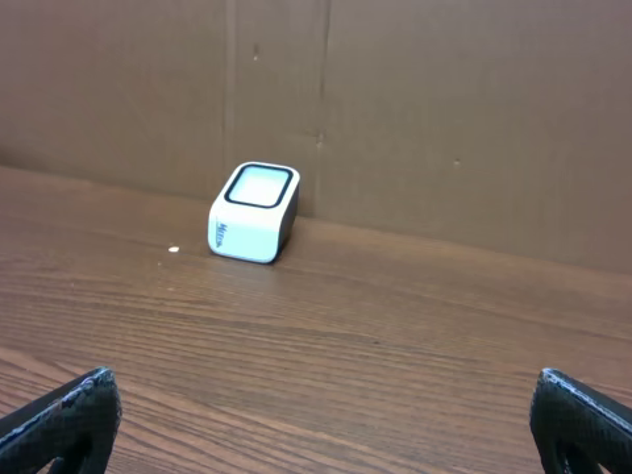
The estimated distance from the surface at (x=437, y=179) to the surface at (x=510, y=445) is 0.373 m.
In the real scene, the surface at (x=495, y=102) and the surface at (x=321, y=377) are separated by 0.410 m, point to point.
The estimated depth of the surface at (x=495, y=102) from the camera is 0.540 m.
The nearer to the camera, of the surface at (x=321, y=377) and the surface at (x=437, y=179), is the surface at (x=321, y=377).
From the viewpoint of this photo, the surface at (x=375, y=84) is 0.570 m away.
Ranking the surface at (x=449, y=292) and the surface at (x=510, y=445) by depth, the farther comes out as the surface at (x=449, y=292).
